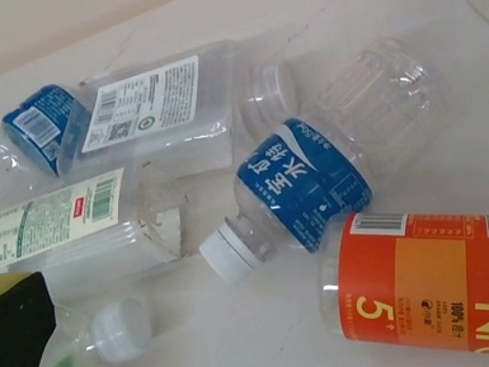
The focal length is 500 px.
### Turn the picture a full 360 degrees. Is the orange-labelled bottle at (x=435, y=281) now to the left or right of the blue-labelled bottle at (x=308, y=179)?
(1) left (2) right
2

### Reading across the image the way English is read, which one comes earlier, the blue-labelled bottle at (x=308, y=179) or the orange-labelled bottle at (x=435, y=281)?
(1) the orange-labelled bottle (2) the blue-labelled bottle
2

